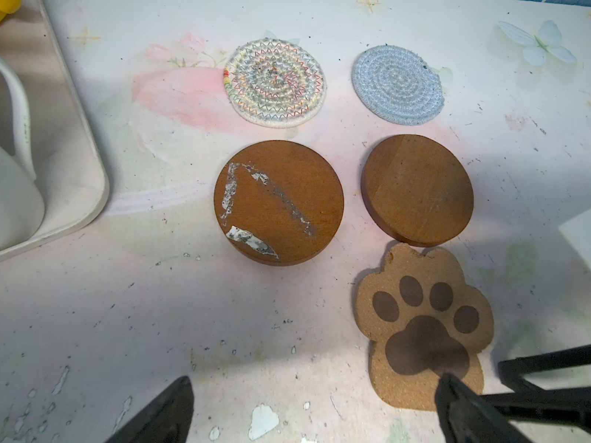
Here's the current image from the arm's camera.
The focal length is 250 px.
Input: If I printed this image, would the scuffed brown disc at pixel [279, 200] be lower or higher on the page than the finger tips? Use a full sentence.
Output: The scuffed brown disc at pixel [279, 200] is higher in the image.
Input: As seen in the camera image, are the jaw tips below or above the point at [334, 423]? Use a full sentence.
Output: The jaw tips appear above the point at [334, 423] in the camera image.
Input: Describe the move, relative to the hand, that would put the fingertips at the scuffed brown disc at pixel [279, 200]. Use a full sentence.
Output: To touch the scuffed brown disc at pixel [279, 200], the robot must shift its gripper 2.7 cm left, 2.1 cm up and 14.1 cm forward.
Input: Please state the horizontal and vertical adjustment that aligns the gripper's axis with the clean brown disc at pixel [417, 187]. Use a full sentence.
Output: The horizontal and vertical correction to target the clean brown disc at pixel [417, 187] is 10.0 cm right and 2.4 cm up.
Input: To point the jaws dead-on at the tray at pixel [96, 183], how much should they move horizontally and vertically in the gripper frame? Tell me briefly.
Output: Shift 17.0 cm left and 3.7 cm up.
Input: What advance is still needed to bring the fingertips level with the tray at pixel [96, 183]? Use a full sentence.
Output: Along where the gripper points, the separation between its tips and the tray is 13.6 cm.
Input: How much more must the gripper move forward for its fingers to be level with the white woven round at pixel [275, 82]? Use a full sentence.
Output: The approach depth from the fingertips to the white woven round at pixel [275, 82] is about 23.6 cm.
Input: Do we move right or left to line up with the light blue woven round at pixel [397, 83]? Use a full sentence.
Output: For alignment with the light blue woven round at pixel [397, 83], the direction of travel is right.
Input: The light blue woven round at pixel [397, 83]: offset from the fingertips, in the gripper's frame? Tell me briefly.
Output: It's 9.8 cm right, 10.9 cm up and 26.2 cm forward.
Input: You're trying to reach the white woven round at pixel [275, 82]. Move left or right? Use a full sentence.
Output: From the hand's current position, the white woven round at pixel [275, 82] is to the left.
